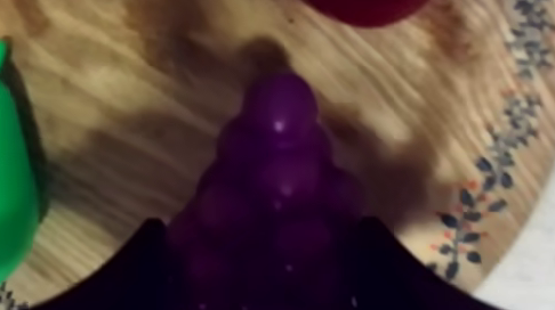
Along the camera's viewing axis, pixel (318, 41) is 0.140 metres out.
Judging by eye, pixel (173, 6) is 0.137 metres from the camera.
The camera depth at pixel (43, 210) is 0.163 metres.
